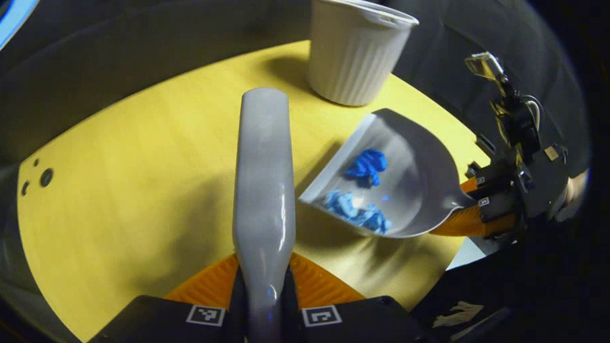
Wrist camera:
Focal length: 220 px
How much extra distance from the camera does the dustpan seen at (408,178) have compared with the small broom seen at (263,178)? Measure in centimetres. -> 18.8
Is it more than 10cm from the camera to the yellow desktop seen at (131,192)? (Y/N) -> Y.
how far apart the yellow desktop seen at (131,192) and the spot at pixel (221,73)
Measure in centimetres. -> 36.9
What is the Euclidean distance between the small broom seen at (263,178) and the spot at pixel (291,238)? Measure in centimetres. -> 4.2
